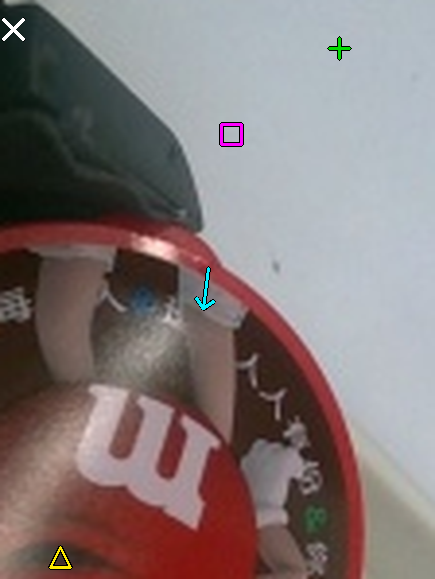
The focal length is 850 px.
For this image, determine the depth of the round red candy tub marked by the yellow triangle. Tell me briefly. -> Somewhere near 7.5 cm.
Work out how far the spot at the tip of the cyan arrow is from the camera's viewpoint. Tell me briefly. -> Maybe 8.5 cm.
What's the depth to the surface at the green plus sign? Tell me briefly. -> Somewhere near 21.6 cm.
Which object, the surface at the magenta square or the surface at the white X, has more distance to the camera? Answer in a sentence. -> The surface at the magenta square is more distant.
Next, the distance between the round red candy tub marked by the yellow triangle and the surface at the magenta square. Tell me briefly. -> Roughly 13.5 cm in a straight line.
